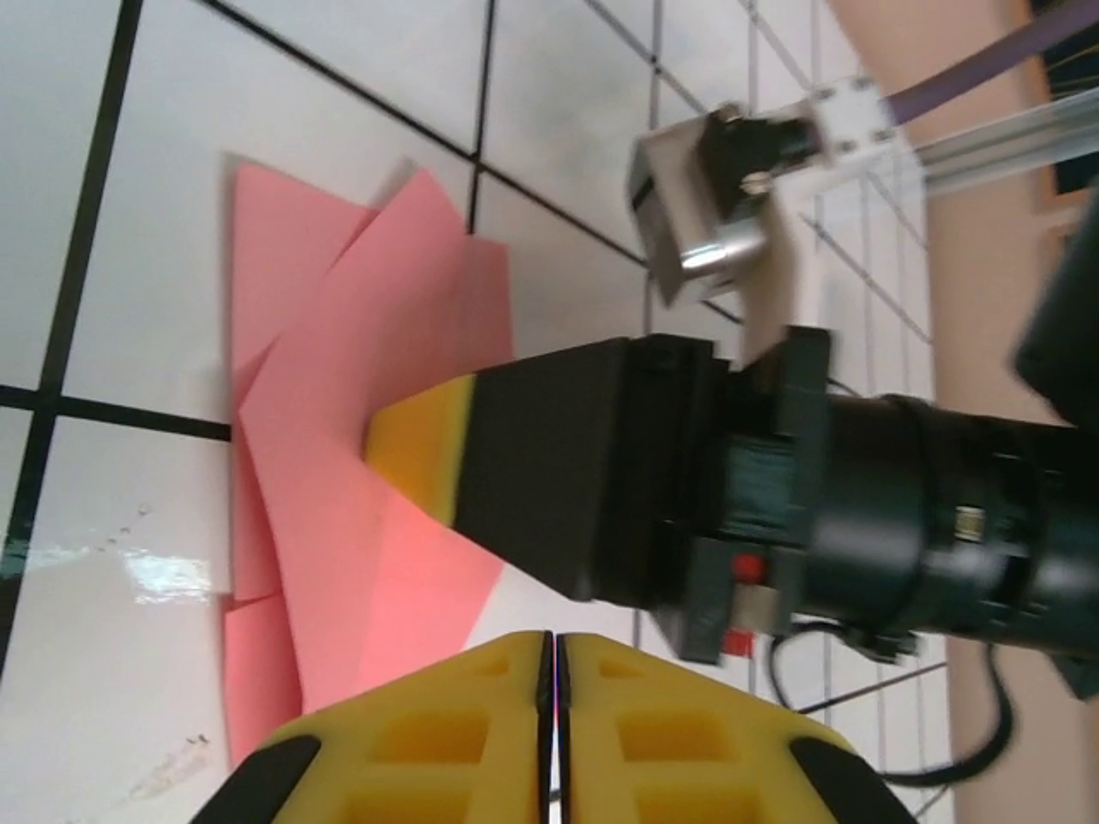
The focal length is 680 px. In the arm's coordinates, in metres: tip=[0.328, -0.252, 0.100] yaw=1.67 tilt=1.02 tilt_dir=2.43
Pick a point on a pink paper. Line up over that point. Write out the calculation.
Pink paper: at (261, 670)
Going straight down, the gripper lands at: (244, 609)
Error right in the image ≈ 0.006 m
Error up in the image ≈ -0.014 m
Image right, in the arm's axes = (cos(yaw), sin(yaw)) = (cos(1.67), sin(1.67)) = (-0.099, 0.995)
Image up, in the arm's axes = (-sin(yaw), cos(yaw)) = (-0.995, -0.099)
Move = error right × image right + error up × image up = 0.006 × (-0.099, 0.995) + (-0.014) × (-0.995, -0.099) = (0.013, 0.007) m
Target = tip + move = (0.328, -0.252) + (0.013, 0.007) = (0.341, -0.245) m
Length of the move = √(0.013² + 0.007²) = 0.015 m
Lined up to begin with (within 0.02 m)? 0.015 < 0.02, so yes
